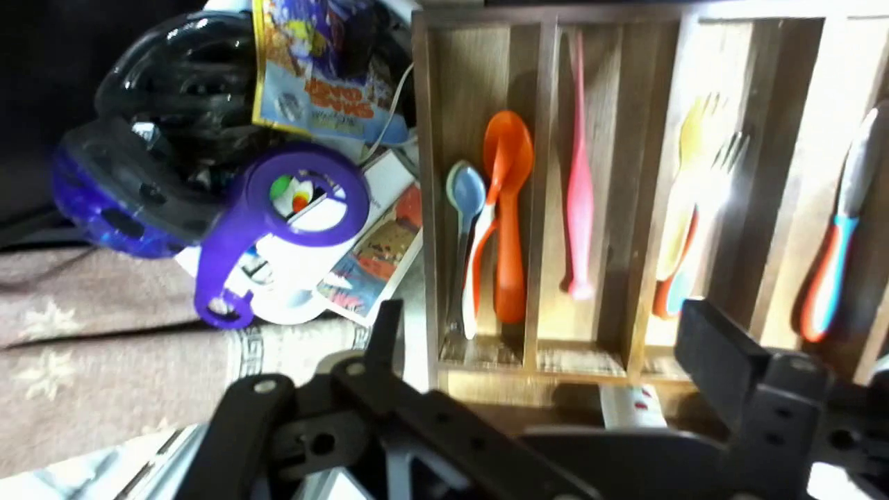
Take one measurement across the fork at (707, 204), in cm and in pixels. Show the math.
True size ≈ 12.9 cm
Endpoints: (663, 316), (736, 132)
Apparent size = sqrt((736 - 663)^2 + (316 - 132)^2) = 198 px
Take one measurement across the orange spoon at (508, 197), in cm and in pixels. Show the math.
True size ≈ 14.6 cm
Endpoints: (508, 110), (508, 322)
Apparent size = 322 - 110 = 212 px
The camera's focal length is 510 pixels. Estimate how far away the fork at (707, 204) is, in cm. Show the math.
Depth = focal length * true size / apparent size = 510 * 12.9 / 198 = 33.2 cm
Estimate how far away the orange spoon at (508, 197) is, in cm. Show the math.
Depth = focal length * true size / apparent size = 510 * 14.6 / 212 = 35.1 cm
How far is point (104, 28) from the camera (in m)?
0.674
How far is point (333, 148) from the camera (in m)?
0.776
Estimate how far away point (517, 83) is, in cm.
32.2
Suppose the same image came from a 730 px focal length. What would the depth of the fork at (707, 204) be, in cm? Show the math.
Depth = focal length * true size / apparent size = 730 * 12.9 / 198 = 47.6 cm
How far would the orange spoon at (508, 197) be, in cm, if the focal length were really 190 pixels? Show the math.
Depth = focal length * true size / apparent size = 190 * 14.6 / 212 = 13.1 cm
